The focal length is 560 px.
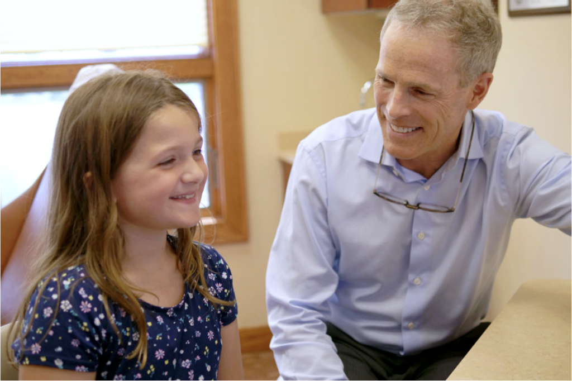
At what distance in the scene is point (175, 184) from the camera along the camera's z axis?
2.78ft

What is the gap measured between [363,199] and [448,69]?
37cm

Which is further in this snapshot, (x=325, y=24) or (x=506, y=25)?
(x=325, y=24)

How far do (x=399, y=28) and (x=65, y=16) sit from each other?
1.78 meters

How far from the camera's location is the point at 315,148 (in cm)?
146

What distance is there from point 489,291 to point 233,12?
174cm

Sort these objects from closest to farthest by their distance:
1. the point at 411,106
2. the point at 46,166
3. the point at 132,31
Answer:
1. the point at 411,106
2. the point at 46,166
3. the point at 132,31

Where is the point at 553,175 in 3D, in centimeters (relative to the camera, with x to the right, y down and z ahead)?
(64, -4, 134)

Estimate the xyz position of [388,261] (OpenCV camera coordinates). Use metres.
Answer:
(0.26, 0.18, 1.41)

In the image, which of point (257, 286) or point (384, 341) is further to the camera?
point (257, 286)

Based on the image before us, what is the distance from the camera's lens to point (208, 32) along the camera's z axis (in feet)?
8.77

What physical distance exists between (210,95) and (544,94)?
153cm

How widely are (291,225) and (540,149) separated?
0.65 m

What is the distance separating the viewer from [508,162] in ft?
4.60

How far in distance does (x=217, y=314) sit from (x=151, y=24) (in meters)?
1.95

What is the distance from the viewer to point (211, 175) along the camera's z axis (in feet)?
9.12

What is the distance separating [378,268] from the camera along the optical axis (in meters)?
1.41

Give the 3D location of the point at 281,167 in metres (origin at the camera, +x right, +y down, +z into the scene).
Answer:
(-0.02, -0.12, 2.79)

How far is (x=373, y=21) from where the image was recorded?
9.35 feet

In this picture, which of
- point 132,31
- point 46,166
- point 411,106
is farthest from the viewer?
point 132,31

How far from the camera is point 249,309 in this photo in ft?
9.31

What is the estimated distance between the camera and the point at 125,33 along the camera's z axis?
2.57 m

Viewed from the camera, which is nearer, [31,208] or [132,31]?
[31,208]
